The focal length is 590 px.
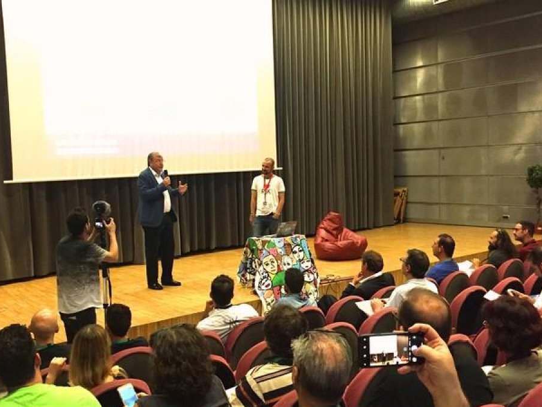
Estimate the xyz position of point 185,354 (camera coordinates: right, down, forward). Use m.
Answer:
(-0.25, 0.45, 1.74)

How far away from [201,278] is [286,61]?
4.04 meters

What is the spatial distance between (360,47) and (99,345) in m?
8.73

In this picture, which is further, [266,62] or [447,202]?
[447,202]

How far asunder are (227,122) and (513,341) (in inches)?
252

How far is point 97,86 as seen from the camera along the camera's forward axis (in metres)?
6.84

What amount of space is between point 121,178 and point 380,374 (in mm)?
5942

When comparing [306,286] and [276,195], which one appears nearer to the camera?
[306,286]

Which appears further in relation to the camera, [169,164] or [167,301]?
[169,164]

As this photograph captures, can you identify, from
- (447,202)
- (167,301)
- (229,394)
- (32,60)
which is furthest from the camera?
(447,202)

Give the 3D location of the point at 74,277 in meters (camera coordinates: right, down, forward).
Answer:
(-1.22, 0.46, 3.61)

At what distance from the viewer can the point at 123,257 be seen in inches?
296

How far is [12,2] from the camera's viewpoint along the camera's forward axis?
628 cm

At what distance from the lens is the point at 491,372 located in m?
2.08

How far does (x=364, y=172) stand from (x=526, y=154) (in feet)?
8.48

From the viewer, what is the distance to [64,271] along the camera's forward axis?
11.8 ft

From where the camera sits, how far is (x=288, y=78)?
903 cm

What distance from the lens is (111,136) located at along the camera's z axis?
7.03 metres

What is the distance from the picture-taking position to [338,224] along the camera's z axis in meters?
7.69

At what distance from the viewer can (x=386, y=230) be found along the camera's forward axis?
10221mm

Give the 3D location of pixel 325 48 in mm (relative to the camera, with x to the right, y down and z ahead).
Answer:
(877, -2495, 9516)

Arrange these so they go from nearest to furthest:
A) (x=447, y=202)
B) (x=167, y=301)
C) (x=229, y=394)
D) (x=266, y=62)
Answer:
(x=229, y=394), (x=167, y=301), (x=266, y=62), (x=447, y=202)

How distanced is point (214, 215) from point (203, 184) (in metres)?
0.47
